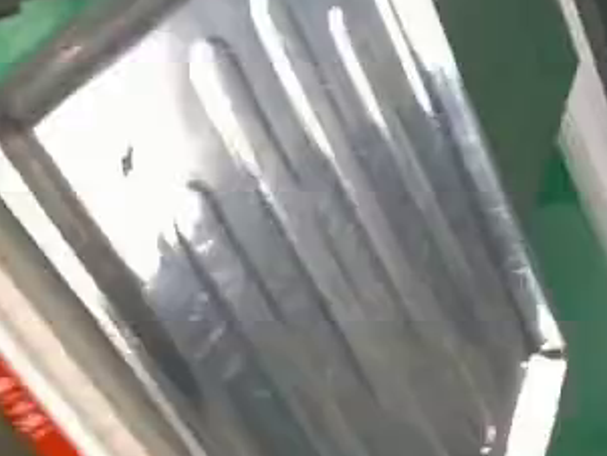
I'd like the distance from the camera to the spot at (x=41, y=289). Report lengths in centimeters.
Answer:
22.0 centimeters
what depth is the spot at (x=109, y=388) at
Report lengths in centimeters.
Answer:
23.5 centimeters
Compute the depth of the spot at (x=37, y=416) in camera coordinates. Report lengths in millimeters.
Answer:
228 millimeters
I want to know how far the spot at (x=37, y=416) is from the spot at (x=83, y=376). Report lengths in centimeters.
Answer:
1.4 centimeters
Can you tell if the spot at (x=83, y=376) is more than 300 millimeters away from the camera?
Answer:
Nope
